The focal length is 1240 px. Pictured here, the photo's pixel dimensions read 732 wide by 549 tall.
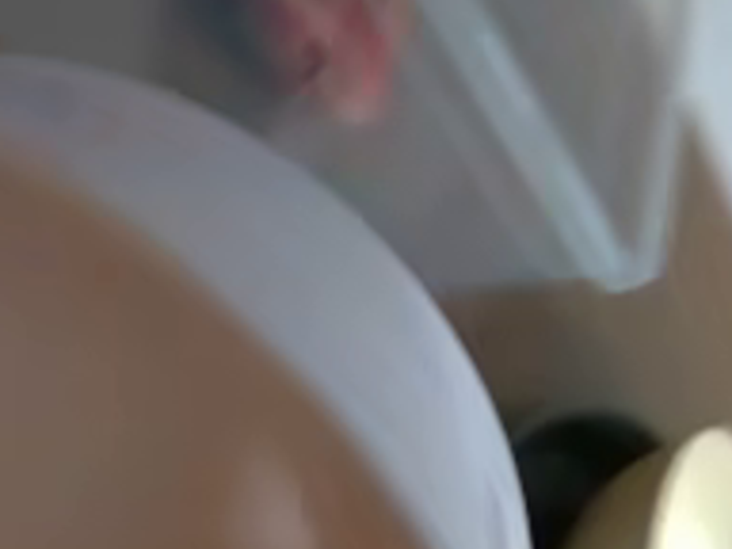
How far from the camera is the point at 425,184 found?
328 mm

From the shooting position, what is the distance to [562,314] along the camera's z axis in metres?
0.458

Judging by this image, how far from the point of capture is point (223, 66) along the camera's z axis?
303 mm

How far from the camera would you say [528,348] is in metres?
0.426

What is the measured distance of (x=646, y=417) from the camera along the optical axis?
0.508 m

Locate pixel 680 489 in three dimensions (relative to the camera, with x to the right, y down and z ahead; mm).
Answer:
(111, 76, 424)

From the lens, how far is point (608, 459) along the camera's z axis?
431 mm

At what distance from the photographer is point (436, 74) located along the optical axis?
0.213m

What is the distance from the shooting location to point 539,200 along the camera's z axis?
0.226m

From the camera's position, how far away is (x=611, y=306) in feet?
1.647
